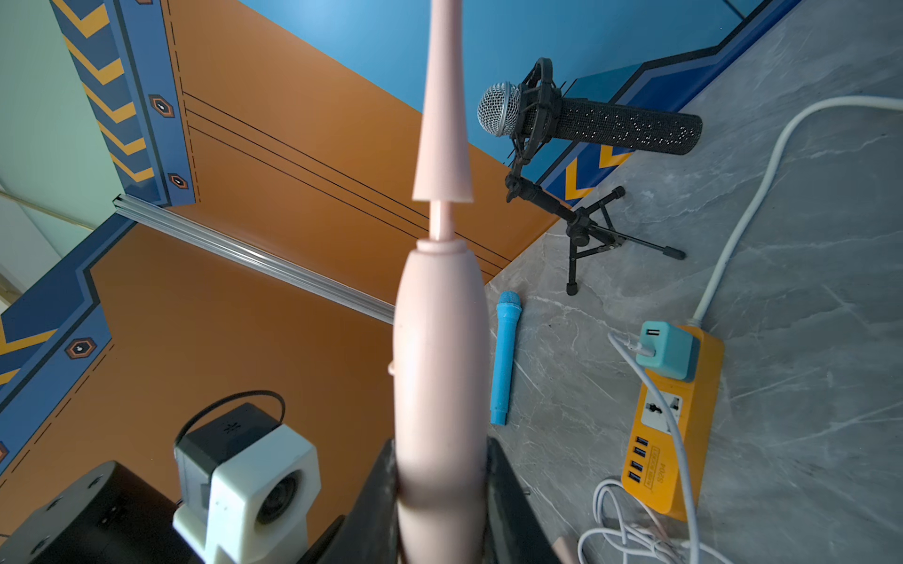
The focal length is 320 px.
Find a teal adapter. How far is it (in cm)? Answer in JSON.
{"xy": [675, 345], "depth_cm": 27.7}
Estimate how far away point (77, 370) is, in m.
0.667
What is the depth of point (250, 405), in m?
0.139
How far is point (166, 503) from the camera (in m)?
0.177
